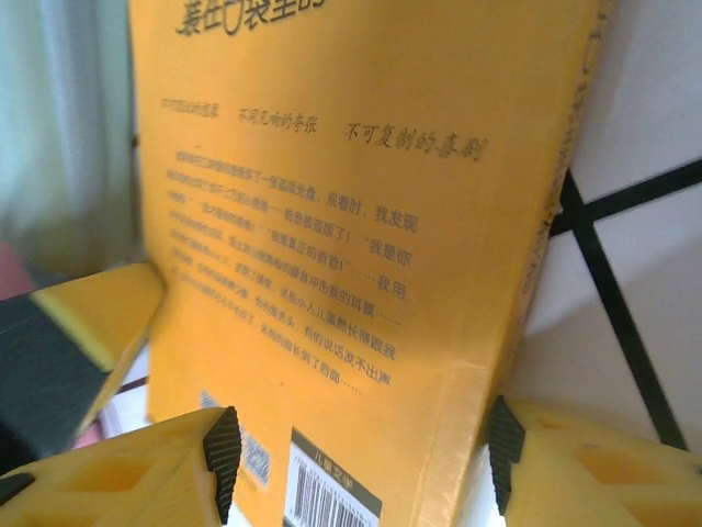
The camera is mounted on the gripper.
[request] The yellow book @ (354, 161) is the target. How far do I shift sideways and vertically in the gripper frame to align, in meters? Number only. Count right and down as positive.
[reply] -0.001, -0.050
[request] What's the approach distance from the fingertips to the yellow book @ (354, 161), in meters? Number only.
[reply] 0.029
